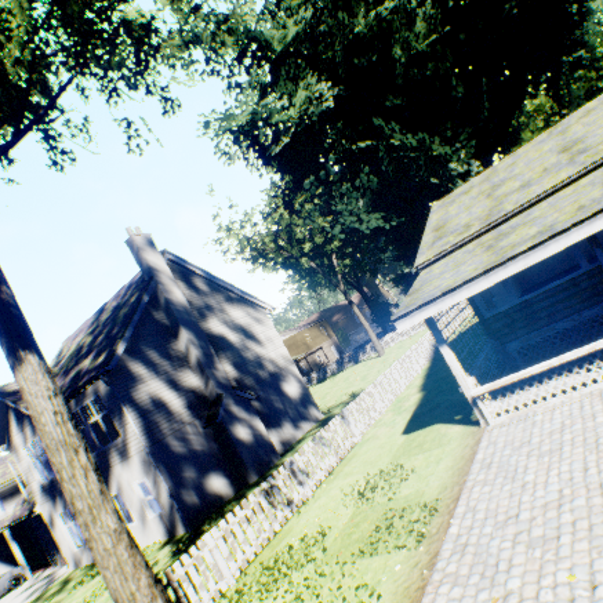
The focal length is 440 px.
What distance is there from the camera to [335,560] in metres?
8.37

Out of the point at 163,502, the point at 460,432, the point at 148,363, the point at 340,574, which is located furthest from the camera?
the point at 148,363

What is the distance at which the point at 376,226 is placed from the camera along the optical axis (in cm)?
4038

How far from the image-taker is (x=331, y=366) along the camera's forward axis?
4796 cm

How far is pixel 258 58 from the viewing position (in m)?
38.9

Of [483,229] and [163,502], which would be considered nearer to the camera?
[483,229]

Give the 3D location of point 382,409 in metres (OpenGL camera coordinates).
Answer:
(3.40, -4.47, -17.83)

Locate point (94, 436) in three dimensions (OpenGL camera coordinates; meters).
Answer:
(-8.49, -5.65, -18.93)

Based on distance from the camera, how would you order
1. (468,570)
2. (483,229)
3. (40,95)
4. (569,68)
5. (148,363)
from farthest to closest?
(569,68), (148,363), (40,95), (483,229), (468,570)

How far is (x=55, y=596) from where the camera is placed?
1866cm

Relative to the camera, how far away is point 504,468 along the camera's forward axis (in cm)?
810

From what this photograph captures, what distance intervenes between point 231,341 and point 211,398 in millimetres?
3567

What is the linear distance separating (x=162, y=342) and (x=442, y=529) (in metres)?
15.2

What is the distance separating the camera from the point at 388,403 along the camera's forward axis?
60.2 feet

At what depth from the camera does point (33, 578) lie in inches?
987

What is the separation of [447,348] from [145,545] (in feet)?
51.0

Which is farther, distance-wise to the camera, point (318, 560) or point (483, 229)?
point (483, 229)

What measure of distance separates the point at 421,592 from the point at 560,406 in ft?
18.0

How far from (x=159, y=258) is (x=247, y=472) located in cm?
1046

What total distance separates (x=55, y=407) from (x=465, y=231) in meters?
11.7

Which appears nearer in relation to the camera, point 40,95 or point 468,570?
point 468,570

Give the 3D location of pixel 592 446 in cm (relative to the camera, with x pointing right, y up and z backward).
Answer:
(502, -250, -713)

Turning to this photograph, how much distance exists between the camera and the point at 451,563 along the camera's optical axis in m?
6.31
